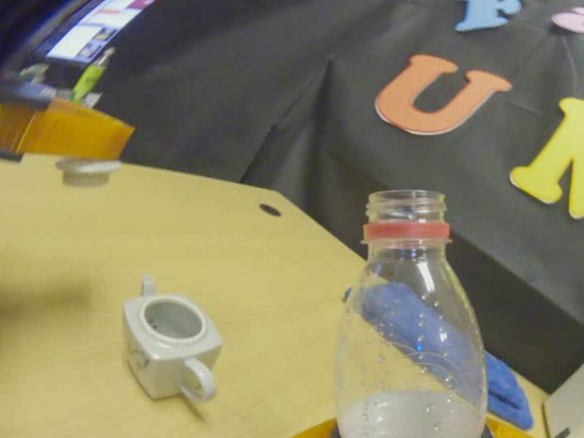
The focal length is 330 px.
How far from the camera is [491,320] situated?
0.532 meters

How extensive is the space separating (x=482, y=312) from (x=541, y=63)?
76.4cm

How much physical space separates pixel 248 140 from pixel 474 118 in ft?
2.301

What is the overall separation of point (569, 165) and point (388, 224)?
650mm

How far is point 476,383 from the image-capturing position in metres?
0.082

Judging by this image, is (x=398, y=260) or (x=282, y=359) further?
(x=282, y=359)

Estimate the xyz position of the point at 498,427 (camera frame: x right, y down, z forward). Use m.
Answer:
(0.077, 0.096, 0.085)

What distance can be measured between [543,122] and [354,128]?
1.674 ft

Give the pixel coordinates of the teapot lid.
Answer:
[86, 168]

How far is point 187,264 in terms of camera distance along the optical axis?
1.528 feet

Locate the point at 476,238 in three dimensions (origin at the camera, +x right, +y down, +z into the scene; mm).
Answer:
(369, 36, 579)

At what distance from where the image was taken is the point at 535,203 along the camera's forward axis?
0.514m

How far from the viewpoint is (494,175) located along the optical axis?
1.949 ft

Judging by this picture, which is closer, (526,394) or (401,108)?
(526,394)

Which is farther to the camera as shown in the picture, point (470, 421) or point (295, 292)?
point (295, 292)

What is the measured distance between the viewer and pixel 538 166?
20.82 inches

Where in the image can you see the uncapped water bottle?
[410, 374]

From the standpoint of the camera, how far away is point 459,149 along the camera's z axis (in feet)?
2.198

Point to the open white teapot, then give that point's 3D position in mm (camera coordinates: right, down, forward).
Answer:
(171, 347), at (-92, 91, 202)

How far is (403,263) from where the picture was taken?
0.337ft
